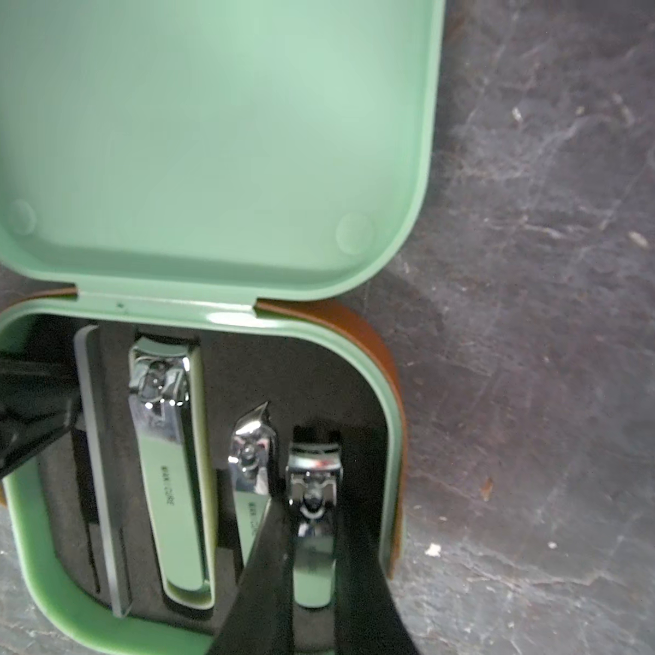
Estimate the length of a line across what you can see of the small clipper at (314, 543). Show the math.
Actual size ≈ 4.0 cm
Edge pixels: (314, 444), (314, 608)
Size in pixels = 608 − 444 = 164 px
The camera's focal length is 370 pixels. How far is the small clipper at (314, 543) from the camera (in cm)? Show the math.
Depth = focal length × actual size / size in pixels = 370 × 4.0 / 164 = 9.0 cm
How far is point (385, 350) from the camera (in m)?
0.094
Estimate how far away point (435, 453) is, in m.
0.103
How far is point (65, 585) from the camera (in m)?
0.119
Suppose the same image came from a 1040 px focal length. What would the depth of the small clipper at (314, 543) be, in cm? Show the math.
Depth = focal length × actual size / size in pixels = 1040 × 4.0 / 164 = 25.4 cm
